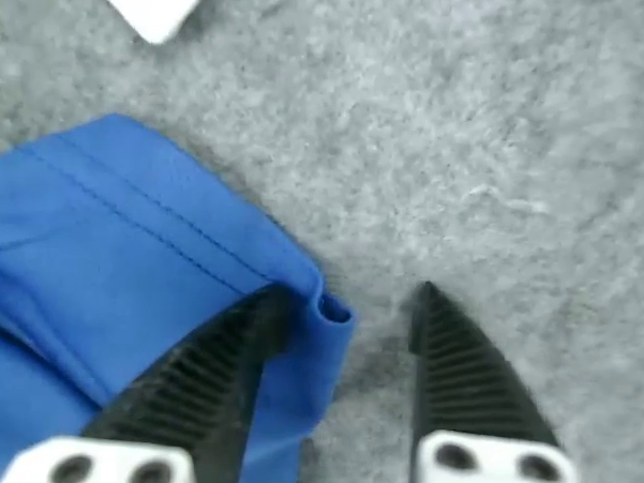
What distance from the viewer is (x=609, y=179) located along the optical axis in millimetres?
108

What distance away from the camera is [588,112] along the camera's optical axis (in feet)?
0.34

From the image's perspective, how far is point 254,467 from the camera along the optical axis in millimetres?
136

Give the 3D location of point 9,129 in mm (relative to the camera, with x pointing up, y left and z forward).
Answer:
(24, 68, 105)

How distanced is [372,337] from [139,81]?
0.08m

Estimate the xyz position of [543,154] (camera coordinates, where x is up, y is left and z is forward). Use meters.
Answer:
(0.019, -0.048, 0.106)

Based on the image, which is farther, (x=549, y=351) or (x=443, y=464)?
(x=549, y=351)

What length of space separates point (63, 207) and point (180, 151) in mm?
31

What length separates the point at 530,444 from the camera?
7.9cm

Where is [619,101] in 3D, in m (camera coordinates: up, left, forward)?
(0.029, -0.061, 0.101)

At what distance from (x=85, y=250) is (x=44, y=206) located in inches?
0.52

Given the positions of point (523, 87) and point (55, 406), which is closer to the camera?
point (523, 87)

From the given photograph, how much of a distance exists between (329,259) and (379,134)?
1.28 inches

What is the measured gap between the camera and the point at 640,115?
0.10 meters

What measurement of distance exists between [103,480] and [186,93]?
0.238 ft

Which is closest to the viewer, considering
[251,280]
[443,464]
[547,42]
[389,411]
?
[443,464]

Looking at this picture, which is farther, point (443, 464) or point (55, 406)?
point (55, 406)

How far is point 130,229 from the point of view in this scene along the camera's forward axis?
114mm

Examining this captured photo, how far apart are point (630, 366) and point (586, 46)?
0.278 ft

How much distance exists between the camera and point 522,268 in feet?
0.39

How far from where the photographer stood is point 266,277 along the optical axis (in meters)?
0.12

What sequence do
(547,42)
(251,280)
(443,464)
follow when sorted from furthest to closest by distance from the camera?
(251,280), (547,42), (443,464)

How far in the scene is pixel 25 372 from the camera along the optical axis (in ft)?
0.41
